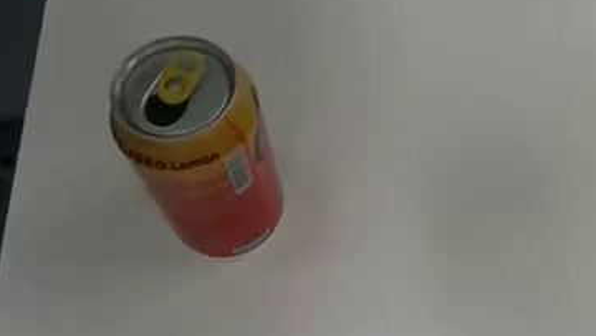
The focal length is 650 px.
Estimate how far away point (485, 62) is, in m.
0.446
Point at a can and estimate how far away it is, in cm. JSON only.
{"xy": [194, 146], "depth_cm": 27.3}
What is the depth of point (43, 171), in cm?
39.3
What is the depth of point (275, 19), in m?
0.451
